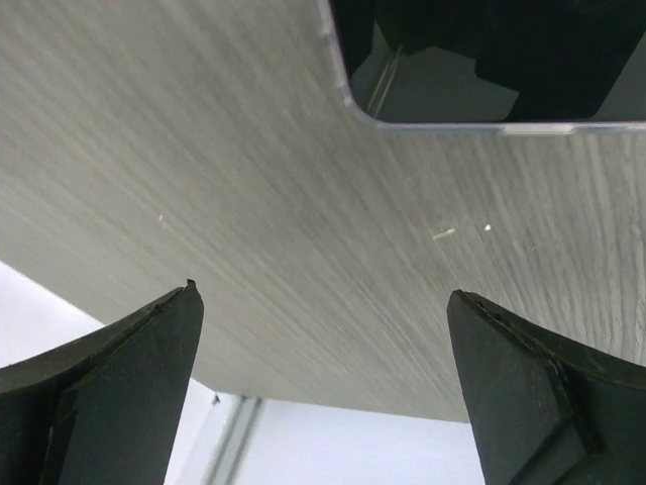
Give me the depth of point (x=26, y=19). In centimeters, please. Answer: ~14.9 cm
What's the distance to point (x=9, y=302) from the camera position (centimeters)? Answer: ~38.5 cm
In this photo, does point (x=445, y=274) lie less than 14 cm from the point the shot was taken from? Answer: no
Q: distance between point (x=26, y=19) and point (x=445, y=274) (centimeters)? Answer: ~18.5 cm
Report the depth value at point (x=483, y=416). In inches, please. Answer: ~4.6 in
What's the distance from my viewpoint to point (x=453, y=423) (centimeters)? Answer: ~42.1 cm
